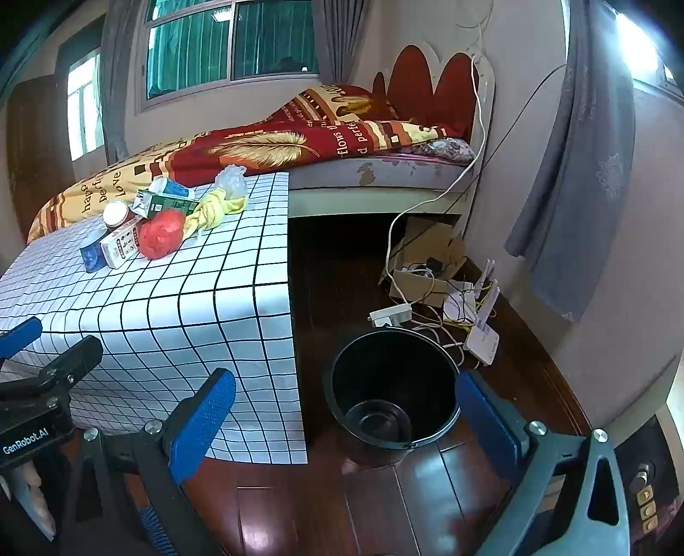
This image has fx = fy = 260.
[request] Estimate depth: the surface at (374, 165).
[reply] Depth: 75.8 centimetres.
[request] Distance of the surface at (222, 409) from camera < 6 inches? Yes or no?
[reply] Yes.
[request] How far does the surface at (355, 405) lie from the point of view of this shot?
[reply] The depth is 58.7 centimetres.
